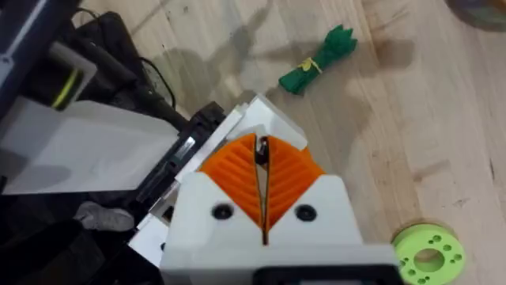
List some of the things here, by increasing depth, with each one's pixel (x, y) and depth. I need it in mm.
green cloth bundle: [339, 43], 330 mm
lime green plastic disc: [428, 254], 394 mm

